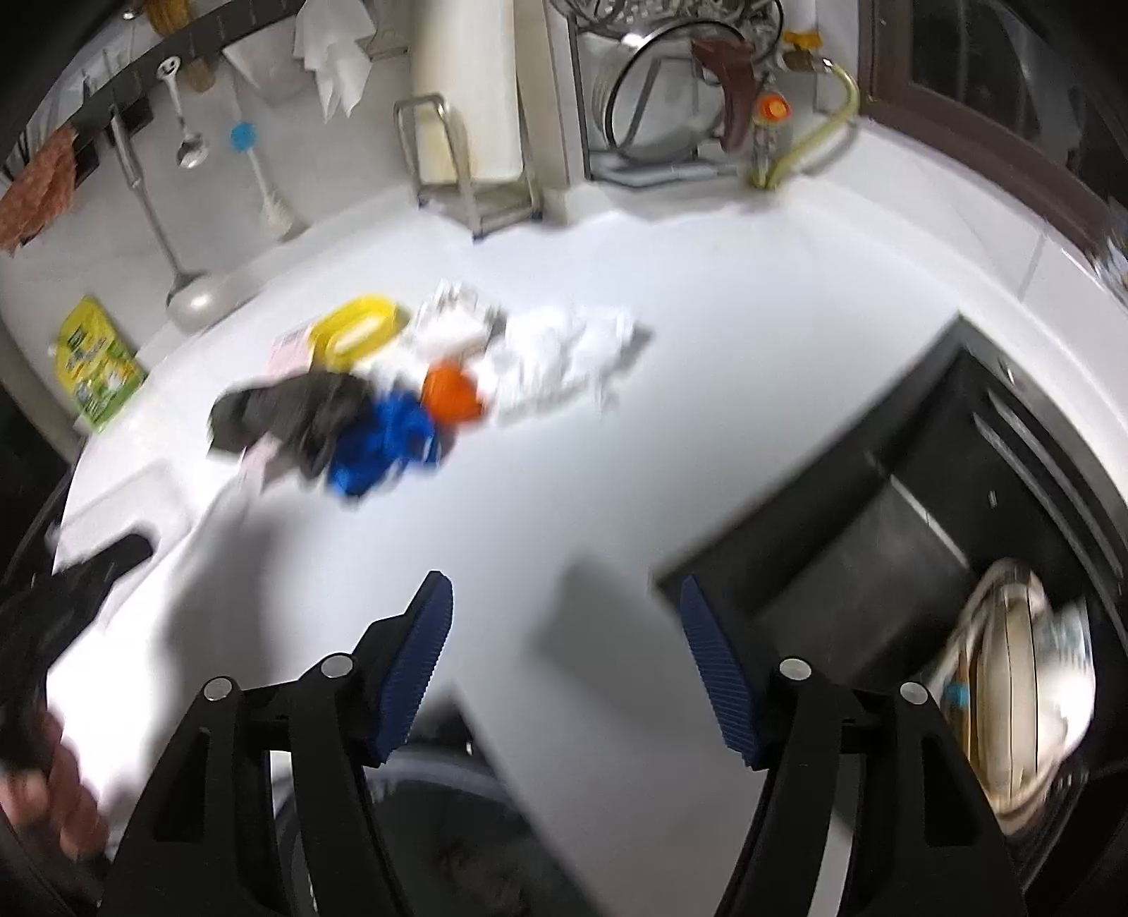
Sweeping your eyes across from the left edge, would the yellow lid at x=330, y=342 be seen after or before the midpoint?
before
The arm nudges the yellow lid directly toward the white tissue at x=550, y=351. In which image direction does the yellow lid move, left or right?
right
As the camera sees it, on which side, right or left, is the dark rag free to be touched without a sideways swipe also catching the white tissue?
left
